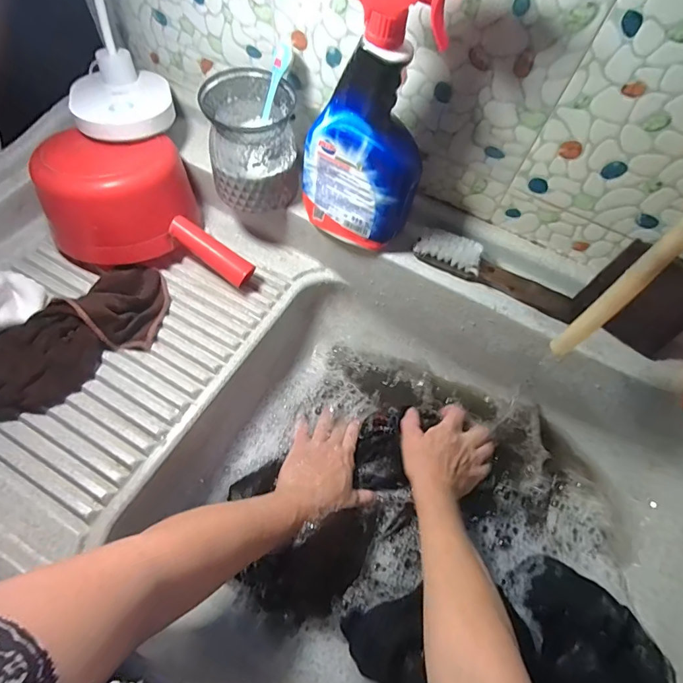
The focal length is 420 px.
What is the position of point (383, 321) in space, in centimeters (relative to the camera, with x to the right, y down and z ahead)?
(6.1, -2.9, 61.8)

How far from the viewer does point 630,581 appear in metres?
0.527

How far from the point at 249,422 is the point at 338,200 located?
0.992 feet

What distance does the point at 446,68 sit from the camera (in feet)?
1.294

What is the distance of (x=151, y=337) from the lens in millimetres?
478

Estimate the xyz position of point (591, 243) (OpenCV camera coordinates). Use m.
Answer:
(0.273, -0.108, 0.468)

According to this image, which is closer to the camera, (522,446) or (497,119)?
(497,119)

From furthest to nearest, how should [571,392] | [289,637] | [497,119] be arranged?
[571,392] > [289,637] > [497,119]

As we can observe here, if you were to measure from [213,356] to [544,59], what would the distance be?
0.428m

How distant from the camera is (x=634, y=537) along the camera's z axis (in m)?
0.544

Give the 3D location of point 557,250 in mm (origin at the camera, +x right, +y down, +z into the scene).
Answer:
(249, -106, 493)

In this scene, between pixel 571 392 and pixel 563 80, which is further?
pixel 571 392

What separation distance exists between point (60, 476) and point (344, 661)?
1.146 feet

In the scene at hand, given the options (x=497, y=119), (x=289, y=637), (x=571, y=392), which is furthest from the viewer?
(x=571, y=392)

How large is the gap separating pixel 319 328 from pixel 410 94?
32.2 cm

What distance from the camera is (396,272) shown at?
518 millimetres

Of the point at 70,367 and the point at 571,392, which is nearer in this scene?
the point at 70,367

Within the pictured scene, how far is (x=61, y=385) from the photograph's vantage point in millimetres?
426

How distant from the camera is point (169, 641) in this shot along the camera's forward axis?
1.441 ft

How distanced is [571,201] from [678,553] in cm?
41.8

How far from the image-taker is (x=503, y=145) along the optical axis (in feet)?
1.397

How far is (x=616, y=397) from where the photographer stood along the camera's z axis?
1.664 feet

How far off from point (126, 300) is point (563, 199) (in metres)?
0.484
